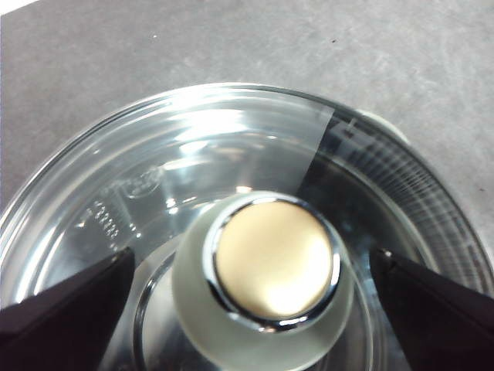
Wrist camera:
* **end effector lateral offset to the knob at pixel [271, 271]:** Right by 6 millimetres
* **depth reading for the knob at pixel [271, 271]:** 118 millimetres
